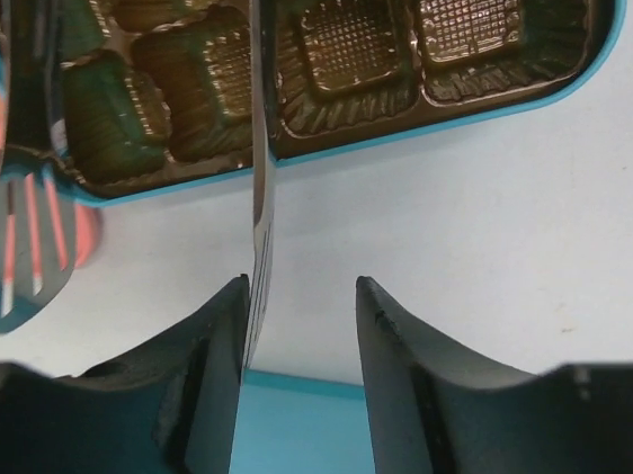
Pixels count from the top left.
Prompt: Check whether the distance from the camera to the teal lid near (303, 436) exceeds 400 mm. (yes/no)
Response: No

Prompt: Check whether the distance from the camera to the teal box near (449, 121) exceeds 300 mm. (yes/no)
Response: No

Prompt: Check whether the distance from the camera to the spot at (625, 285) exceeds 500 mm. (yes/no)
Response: No

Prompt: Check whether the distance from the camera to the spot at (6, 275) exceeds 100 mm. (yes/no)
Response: Yes

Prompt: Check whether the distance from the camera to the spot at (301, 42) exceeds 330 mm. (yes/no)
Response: No

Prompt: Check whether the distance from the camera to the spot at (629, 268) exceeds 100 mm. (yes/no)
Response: Yes

